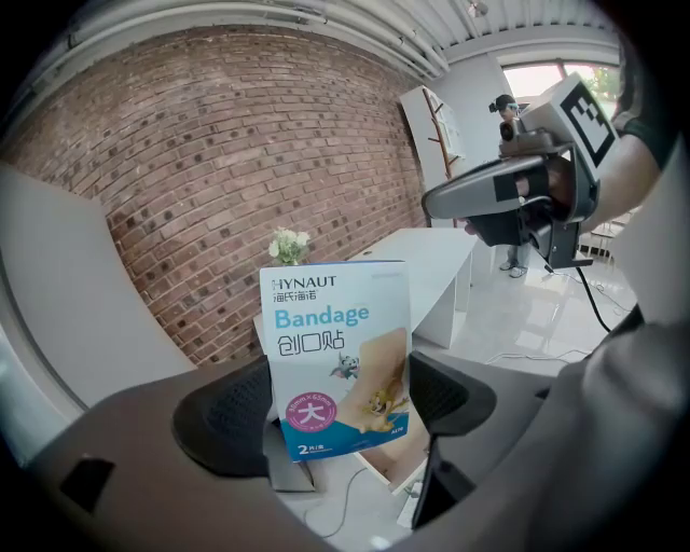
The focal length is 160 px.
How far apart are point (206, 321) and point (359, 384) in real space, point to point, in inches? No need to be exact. 32 inches.
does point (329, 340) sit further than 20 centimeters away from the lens No.
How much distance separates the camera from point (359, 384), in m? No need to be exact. 0.08 meters.
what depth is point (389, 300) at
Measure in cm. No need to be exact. 8 centimeters.
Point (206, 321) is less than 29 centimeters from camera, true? No.
